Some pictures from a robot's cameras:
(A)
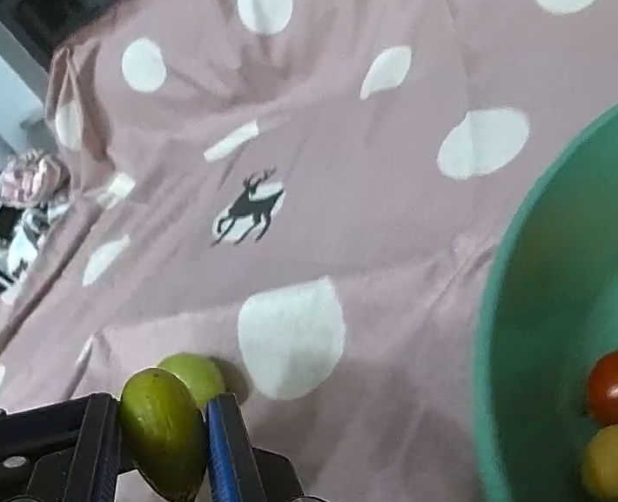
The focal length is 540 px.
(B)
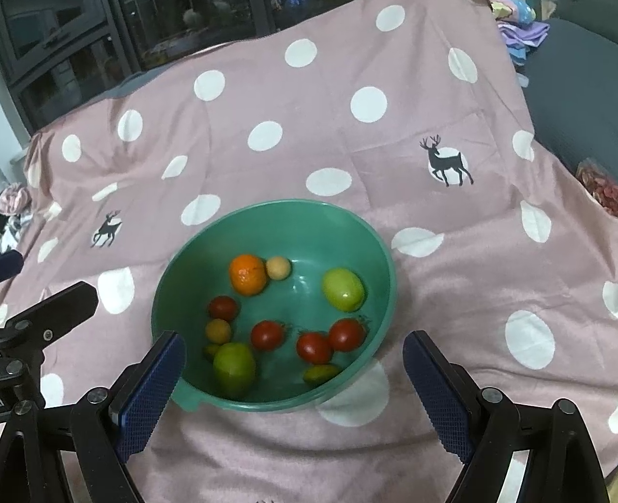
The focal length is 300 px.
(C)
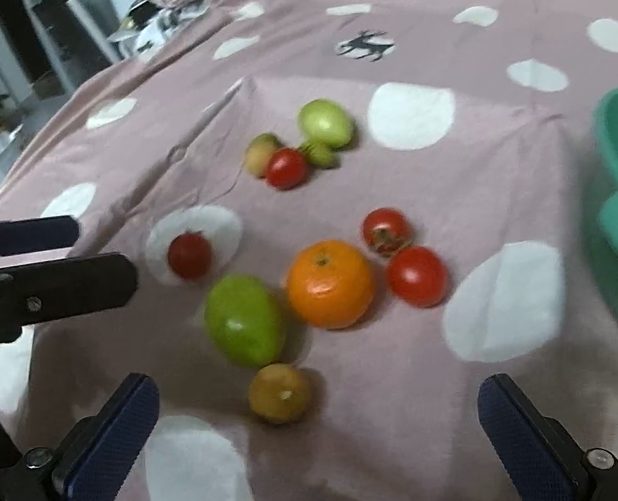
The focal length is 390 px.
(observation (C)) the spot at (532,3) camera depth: 39.6 cm
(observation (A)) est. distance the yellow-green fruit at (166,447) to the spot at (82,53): 68.2 cm
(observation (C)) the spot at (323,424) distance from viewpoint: 15.7 cm
